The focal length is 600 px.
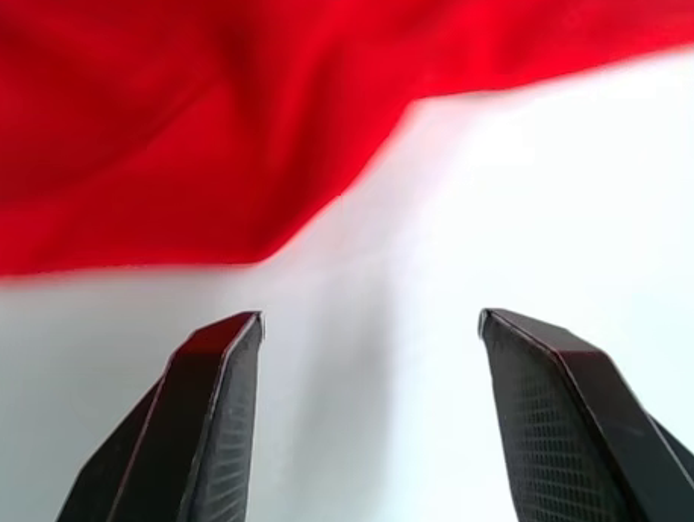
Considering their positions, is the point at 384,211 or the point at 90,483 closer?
the point at 90,483

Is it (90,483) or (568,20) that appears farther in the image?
(568,20)

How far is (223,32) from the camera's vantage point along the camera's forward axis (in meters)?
0.140

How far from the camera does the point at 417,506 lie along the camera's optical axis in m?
0.117

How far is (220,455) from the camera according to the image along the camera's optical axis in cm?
6.6

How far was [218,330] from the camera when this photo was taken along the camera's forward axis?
84mm

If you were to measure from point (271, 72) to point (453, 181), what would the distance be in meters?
0.050

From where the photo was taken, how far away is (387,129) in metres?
0.140

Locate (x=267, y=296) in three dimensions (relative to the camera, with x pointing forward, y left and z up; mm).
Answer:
(131, 17, -8)

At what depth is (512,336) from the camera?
8.6cm

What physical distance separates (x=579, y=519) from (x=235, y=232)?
9.0 centimetres

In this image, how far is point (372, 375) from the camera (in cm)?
12.7

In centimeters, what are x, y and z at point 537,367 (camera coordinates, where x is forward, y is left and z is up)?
(7.6, -2.4, -1.4)

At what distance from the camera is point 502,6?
0.500 ft

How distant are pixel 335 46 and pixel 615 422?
106mm

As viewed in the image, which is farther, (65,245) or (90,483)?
(65,245)

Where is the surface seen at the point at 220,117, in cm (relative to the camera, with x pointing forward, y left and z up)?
(13.6, 2.9, 3.3)

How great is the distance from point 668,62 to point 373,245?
9.8cm

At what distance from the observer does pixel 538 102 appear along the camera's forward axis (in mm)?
153

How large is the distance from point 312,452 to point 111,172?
7.4 cm
